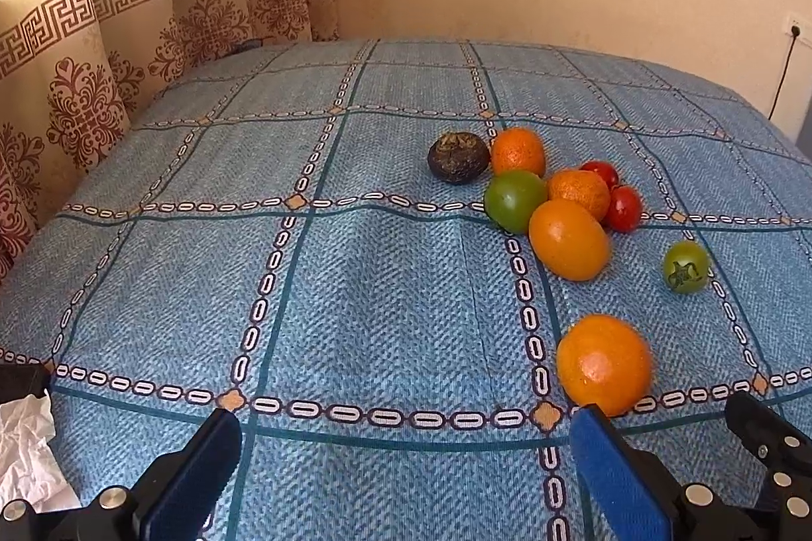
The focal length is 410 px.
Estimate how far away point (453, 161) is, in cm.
23.9
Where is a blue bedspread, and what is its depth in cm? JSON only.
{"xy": [267, 253], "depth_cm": 21.0}
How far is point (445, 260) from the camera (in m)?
0.21
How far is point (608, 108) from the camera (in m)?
0.33
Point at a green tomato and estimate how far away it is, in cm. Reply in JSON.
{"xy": [687, 261], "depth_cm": 17.5}
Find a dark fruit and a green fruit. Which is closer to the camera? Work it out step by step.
Dark fruit: at (459, 157), depth ≈ 23.9 cm
Green fruit: at (514, 196), depth ≈ 20.4 cm
Compare the depths: 20.4 < 23.9
Closer to the camera: green fruit
